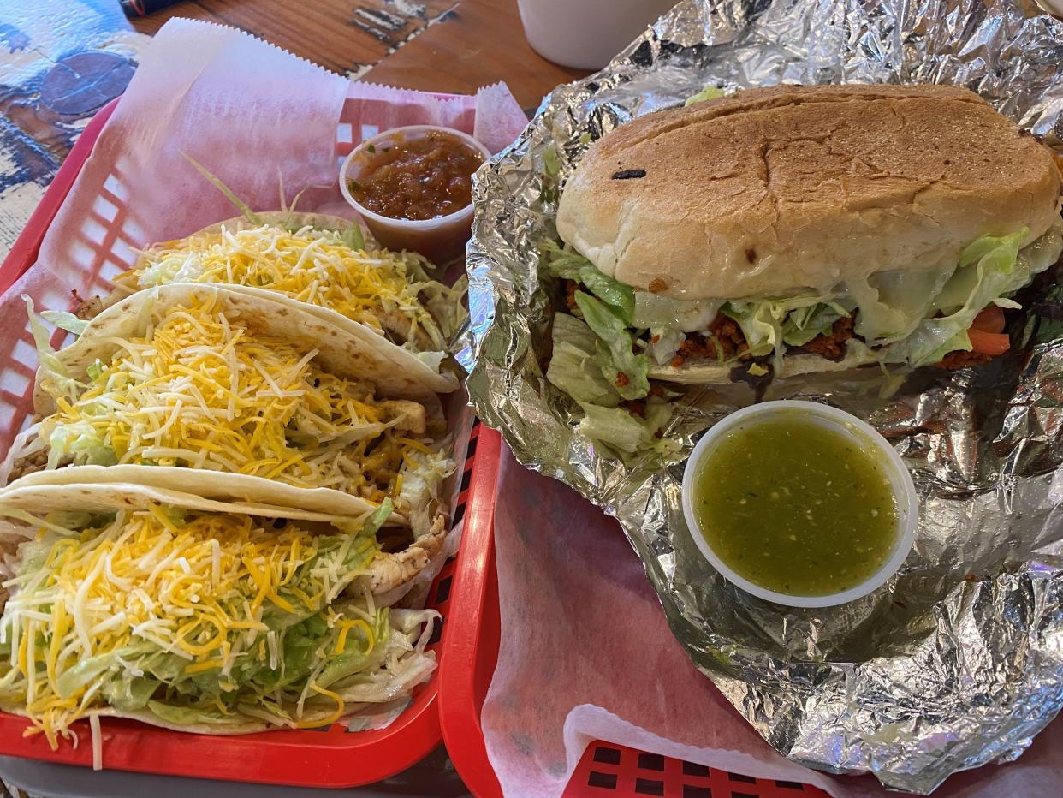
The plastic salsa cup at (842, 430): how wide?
6.2 centimeters

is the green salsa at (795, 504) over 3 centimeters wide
yes

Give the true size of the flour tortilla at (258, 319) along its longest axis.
12.5 centimeters

